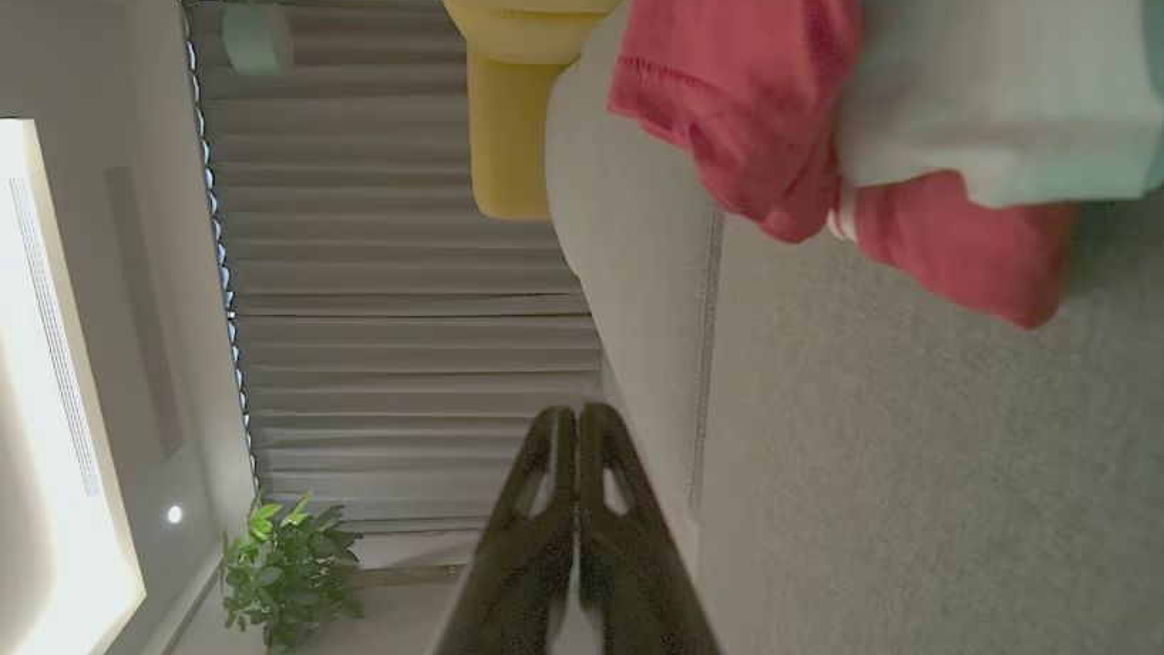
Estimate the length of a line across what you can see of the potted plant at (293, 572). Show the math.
Physical size ≈ 72.4 cm
Endpoints: (227, 624), (346, 532)
Size in the image = sqrt((346 - 227)^2 + (624 - 532)^2) = 150 px
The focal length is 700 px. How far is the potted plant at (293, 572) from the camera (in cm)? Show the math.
Depth = focal length * physical size / size in the image = 700 * 72.4 / 150 = 337.9 cm
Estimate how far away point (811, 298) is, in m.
0.256
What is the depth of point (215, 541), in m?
4.168
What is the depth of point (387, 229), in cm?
365.5
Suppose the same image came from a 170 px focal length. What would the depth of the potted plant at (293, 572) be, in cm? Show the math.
Depth = focal length * physical size / size in the image = 170 * 72.4 / 150 = 82.1 cm
